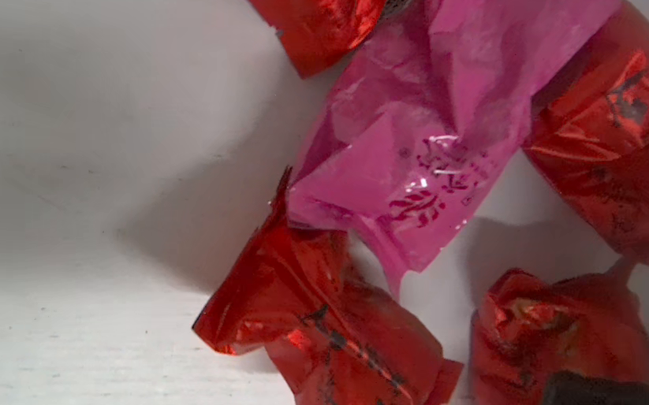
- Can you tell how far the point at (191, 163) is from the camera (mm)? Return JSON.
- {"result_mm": 165}
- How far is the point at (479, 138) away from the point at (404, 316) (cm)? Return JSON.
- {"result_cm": 5.4}
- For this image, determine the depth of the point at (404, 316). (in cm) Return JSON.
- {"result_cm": 17.5}
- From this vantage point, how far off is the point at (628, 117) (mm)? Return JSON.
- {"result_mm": 201}
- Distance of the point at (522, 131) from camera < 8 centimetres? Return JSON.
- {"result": false}
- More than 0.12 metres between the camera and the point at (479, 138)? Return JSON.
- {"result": true}
